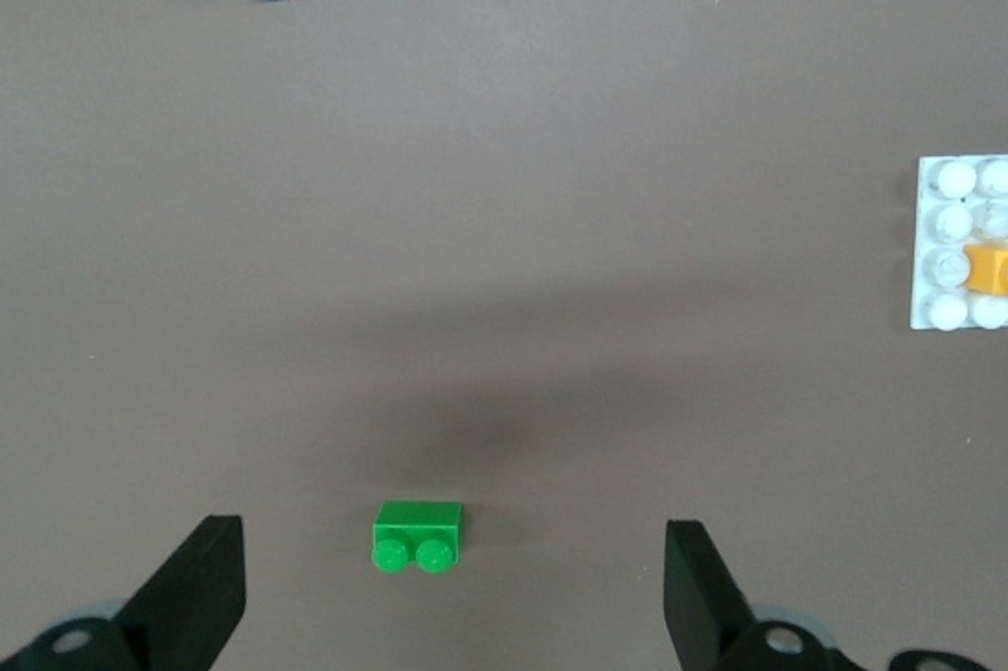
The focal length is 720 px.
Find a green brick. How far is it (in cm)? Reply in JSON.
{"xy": [412, 532], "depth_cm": 52.0}
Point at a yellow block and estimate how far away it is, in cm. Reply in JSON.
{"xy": [1001, 271], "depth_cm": 48.2}
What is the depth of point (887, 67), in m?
0.504
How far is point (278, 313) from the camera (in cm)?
53.6
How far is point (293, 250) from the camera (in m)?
0.528
